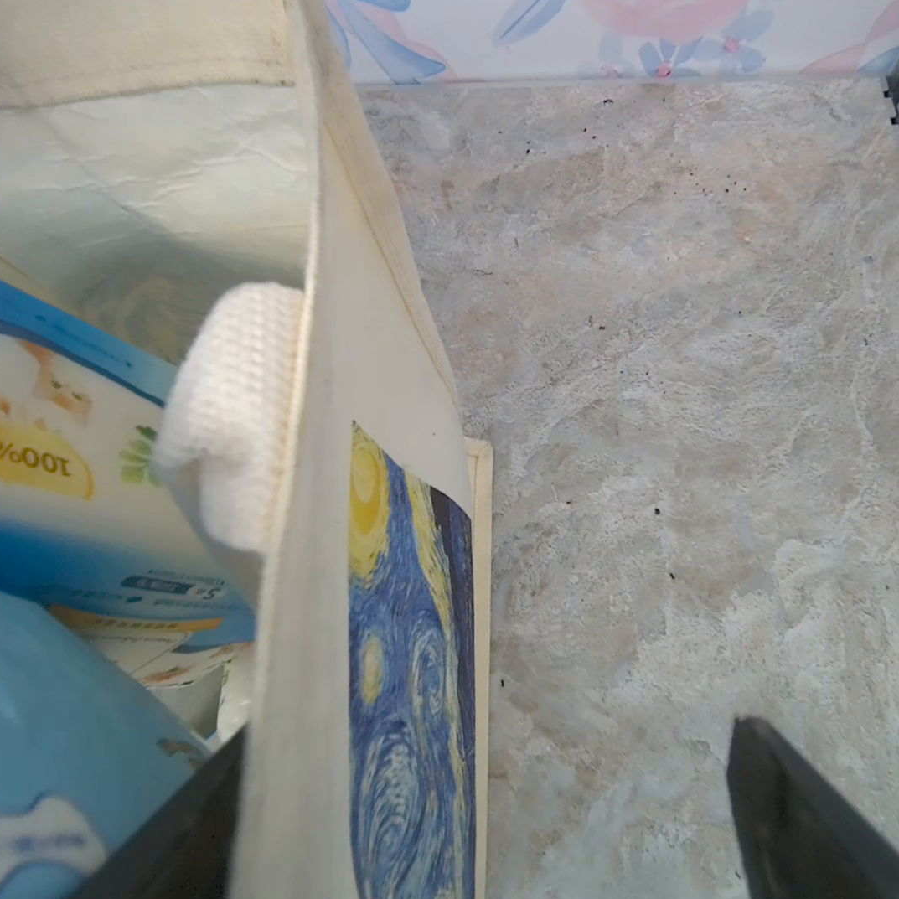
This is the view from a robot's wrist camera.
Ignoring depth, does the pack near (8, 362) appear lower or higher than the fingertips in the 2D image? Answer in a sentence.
In the 2D image, the pack near (8, 362) appears higher than the fingertips.

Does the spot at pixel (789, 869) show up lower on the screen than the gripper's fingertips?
Yes.

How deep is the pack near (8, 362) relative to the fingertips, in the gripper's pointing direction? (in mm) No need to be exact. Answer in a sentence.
To be level with the pack near (8, 362), the gripper must still advance 57 mm.

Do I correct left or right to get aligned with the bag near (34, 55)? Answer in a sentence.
Compared with the jaws, the bag near (34, 55) is off to the left.

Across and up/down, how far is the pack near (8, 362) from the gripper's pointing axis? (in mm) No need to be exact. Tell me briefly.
You'd move 116 mm to the left and 44 mm up.

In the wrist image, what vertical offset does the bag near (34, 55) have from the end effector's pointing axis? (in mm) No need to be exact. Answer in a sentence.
On the wrist cam picture, the bag near (34, 55) is away from where the fingers aim, vertically, by 103 mm up.

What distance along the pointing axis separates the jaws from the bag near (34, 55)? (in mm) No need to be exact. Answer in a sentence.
To be level with the bag near (34, 55), the gripper must still advance 96 mm.

